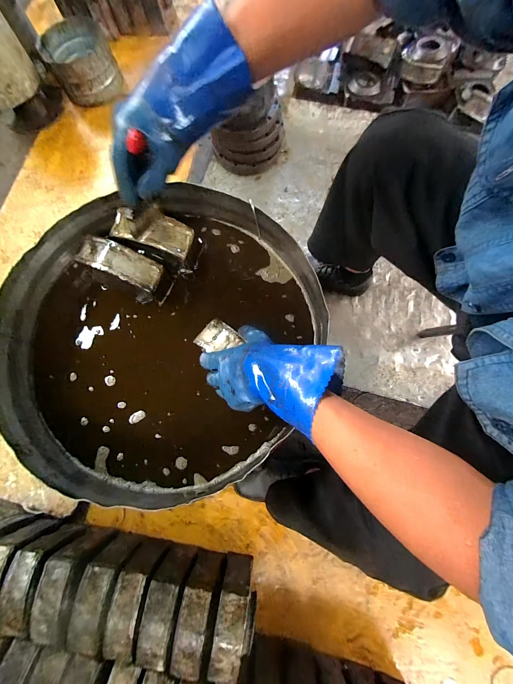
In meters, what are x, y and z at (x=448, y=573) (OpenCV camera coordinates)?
(0.146, 0.177, 0.200)

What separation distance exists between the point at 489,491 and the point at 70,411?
0.619 m

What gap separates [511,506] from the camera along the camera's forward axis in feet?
0.615

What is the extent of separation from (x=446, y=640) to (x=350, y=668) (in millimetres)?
306

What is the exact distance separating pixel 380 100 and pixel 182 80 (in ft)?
3.896

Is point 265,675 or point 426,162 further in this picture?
point 265,675

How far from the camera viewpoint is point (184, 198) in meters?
0.550

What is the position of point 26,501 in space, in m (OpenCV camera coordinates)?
(-0.691, 0.480, 0.791)

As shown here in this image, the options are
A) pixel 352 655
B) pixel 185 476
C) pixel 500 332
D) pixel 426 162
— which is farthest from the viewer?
pixel 352 655

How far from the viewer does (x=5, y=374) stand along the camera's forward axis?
0.468m

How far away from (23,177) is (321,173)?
1205 mm

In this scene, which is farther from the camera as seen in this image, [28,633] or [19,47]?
[19,47]

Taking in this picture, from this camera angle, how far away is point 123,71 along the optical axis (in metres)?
1.234

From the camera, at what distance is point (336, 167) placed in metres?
1.006

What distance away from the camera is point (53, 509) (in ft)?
2.542

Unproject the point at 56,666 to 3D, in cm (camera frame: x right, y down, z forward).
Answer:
(-41.9, 68.2, 55.2)

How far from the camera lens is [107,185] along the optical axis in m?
1.073

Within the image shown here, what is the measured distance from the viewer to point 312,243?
67.9 centimetres

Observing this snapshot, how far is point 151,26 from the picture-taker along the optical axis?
1213 mm

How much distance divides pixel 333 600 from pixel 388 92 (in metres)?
1.760

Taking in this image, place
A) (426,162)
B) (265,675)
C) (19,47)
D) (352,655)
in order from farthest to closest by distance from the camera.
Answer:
(19,47)
(352,655)
(265,675)
(426,162)

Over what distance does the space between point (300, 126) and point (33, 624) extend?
1676 mm

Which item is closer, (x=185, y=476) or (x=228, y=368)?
(x=228, y=368)
